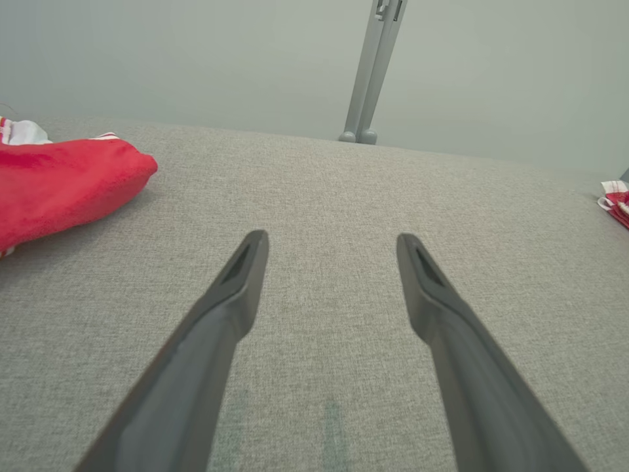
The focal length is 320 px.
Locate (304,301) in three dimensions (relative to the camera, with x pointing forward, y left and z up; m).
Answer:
(0.200, 0.006, -0.040)

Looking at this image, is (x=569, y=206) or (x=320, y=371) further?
(x=569, y=206)

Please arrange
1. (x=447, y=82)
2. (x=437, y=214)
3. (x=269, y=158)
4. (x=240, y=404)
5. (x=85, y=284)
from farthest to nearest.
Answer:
(x=447, y=82)
(x=269, y=158)
(x=437, y=214)
(x=85, y=284)
(x=240, y=404)

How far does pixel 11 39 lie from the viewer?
49.4 cm

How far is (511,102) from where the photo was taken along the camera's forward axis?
716mm

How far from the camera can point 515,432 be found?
0.05 metres

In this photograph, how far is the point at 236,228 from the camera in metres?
0.23

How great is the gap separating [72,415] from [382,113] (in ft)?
2.31

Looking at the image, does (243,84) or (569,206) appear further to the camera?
(243,84)

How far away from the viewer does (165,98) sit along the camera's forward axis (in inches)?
23.45

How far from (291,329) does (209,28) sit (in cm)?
55.8

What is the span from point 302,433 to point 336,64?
0.61m

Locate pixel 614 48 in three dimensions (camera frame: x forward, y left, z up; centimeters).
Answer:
(65.3, -67.5, 42.2)

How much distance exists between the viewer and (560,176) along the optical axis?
1.453ft

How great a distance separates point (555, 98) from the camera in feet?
2.37

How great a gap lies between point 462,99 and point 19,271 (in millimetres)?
790

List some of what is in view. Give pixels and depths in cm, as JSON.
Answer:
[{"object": "grey post", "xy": [372, 66], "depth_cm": 61.3}]

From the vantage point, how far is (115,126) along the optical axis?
1.083ft
